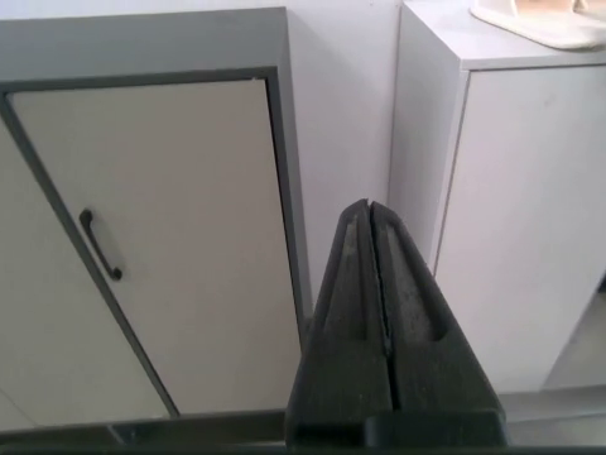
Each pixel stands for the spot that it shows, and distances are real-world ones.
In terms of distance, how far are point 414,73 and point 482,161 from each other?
0.168 metres

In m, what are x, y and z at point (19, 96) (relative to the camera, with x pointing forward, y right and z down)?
(0.357, -0.231, -0.107)

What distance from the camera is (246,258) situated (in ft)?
1.530

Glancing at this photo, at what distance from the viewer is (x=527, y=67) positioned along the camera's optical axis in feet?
1.137

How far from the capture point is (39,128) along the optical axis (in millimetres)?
371

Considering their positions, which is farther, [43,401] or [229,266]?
[43,401]

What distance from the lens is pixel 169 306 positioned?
20.20 inches

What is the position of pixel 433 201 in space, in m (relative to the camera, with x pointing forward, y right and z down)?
(0.447, 0.145, -0.028)

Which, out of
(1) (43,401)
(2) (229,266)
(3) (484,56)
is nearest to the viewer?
(3) (484,56)

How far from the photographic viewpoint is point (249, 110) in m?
0.363

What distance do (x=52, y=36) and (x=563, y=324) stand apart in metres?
0.733

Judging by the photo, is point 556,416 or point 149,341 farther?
point 556,416

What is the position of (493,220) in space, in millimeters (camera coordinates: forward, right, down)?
(440, 210, -8)

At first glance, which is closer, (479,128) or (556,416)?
(479,128)

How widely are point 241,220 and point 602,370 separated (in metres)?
0.682

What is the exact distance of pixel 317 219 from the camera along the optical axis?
29.84 inches

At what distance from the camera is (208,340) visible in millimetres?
559

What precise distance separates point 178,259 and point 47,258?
13.6 cm

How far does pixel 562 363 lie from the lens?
0.693 metres

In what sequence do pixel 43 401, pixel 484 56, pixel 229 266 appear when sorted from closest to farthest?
pixel 484 56 < pixel 229 266 < pixel 43 401

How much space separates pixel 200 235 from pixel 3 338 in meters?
0.311

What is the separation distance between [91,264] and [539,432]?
80.0 cm

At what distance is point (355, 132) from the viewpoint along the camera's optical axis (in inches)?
25.84
